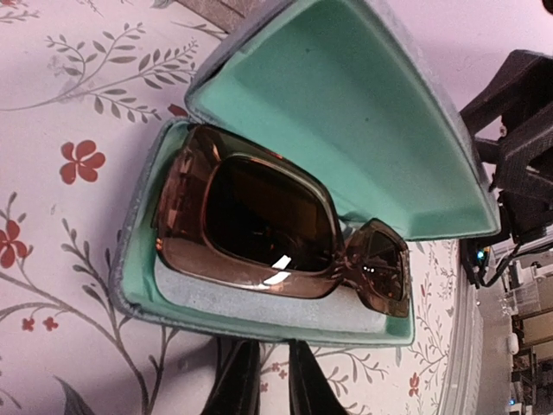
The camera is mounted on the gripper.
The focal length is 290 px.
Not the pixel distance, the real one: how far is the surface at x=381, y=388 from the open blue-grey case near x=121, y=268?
15 cm

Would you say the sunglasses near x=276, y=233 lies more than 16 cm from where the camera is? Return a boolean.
false

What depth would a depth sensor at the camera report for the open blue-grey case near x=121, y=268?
7 cm

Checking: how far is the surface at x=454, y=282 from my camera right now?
28 cm

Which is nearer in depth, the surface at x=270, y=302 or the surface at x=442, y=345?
the surface at x=270, y=302

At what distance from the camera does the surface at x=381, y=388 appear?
14 cm

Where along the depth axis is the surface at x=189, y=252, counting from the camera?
7 cm

